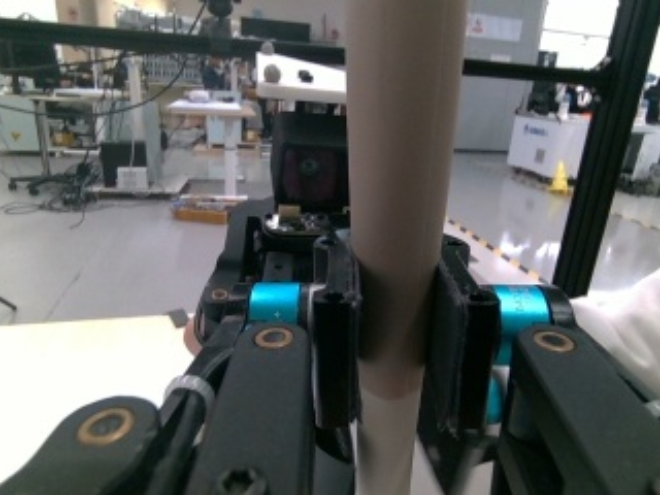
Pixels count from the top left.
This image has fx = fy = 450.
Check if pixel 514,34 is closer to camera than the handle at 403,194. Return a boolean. False
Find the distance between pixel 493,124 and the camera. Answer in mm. 4485
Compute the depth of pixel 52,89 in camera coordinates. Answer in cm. 337.9
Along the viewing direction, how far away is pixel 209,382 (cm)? 7.0
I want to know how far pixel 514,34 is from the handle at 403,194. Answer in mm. 4687
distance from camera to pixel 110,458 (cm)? 5.2
